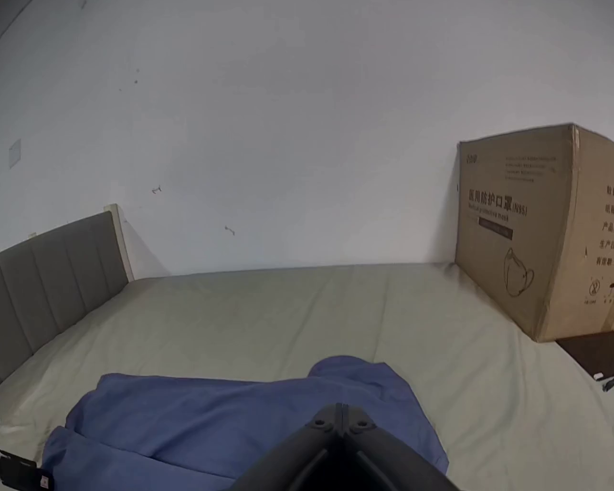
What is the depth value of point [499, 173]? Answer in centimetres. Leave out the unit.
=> 64.9
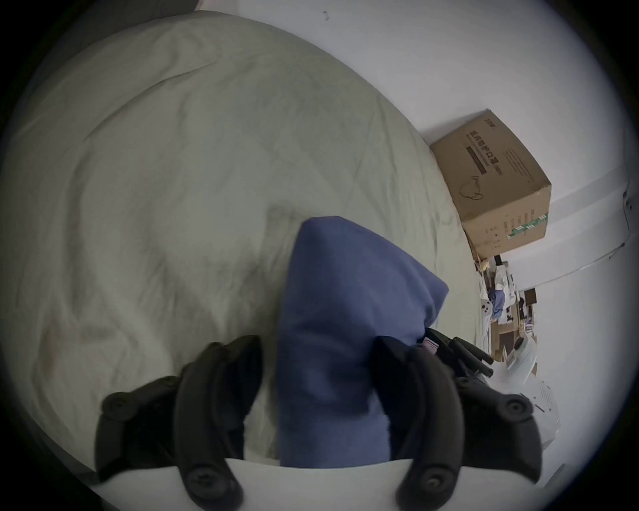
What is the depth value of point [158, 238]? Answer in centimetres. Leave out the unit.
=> 8.4
